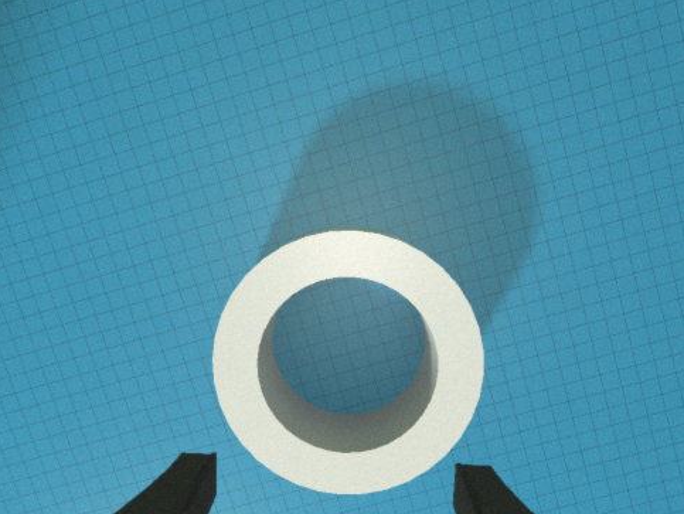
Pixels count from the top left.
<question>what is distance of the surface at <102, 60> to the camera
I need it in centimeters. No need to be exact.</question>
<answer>29 cm</answer>
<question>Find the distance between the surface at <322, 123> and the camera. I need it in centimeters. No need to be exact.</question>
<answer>29 cm</answer>
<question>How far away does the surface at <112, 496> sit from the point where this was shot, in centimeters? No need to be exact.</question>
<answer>31 cm</answer>
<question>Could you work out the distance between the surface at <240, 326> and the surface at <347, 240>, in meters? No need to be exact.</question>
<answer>0.06 m</answer>
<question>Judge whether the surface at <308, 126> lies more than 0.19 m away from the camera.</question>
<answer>yep</answer>
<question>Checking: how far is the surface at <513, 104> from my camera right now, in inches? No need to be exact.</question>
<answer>11 in</answer>
